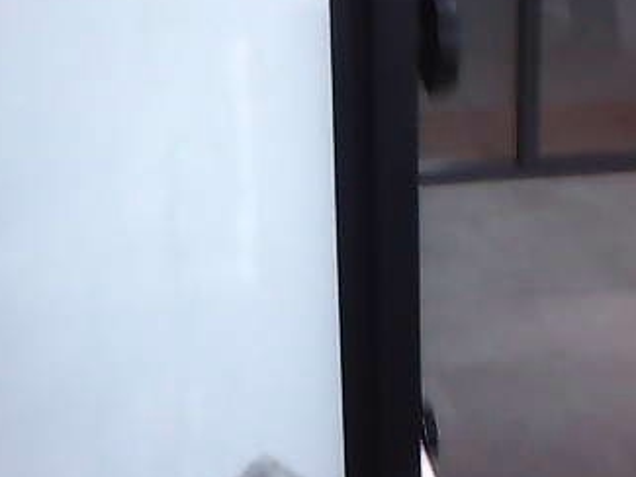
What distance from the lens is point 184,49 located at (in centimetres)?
38.3

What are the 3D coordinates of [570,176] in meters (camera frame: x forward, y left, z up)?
(3.275, -0.902, 0.225)

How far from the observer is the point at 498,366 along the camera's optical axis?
2.168 meters

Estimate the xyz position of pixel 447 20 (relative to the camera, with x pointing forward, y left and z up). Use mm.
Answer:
(376, -55, 92)

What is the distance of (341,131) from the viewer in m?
0.401

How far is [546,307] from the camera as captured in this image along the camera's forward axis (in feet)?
7.928

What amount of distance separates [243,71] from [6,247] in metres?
0.139

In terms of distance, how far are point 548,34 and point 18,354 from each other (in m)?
2.943

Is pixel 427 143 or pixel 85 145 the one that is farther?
pixel 427 143

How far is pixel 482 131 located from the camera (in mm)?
3230

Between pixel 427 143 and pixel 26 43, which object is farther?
pixel 427 143

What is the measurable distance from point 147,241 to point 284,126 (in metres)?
0.085

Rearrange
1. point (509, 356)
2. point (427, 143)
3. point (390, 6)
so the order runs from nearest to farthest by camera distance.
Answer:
point (390, 6)
point (509, 356)
point (427, 143)

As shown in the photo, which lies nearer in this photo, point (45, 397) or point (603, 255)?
point (45, 397)

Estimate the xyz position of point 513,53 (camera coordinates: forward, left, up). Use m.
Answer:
(3.130, -0.681, 0.646)

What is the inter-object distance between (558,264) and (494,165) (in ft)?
2.375

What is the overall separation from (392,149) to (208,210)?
0.294ft

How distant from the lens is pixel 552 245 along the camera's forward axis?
276.9cm

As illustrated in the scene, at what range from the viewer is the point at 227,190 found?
40.9 centimetres

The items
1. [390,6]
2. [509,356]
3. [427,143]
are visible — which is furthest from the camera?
[427,143]

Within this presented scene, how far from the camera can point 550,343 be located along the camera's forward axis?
7.421 ft

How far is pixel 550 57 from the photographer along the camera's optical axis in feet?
10.310

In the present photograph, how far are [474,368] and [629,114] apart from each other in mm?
1494
